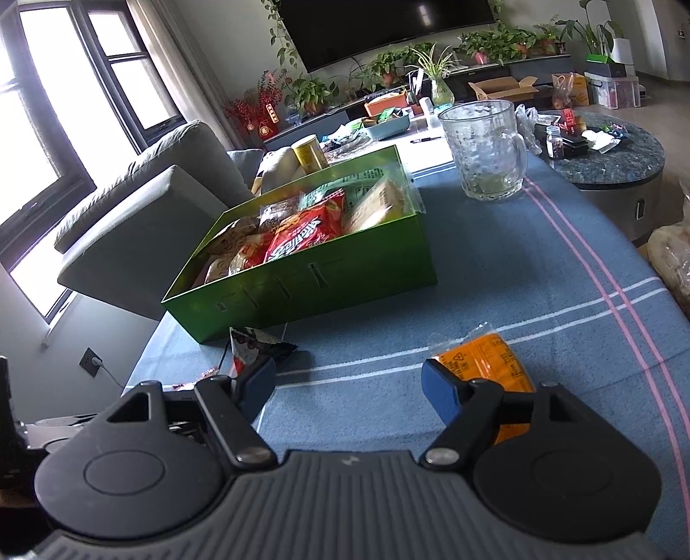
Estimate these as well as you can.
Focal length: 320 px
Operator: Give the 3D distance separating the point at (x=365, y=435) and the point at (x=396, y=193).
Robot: About 7.4 in.
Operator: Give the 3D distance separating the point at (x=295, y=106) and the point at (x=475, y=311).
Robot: About 95.9 in.
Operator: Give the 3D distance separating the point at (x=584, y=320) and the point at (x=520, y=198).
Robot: About 6.9 in.
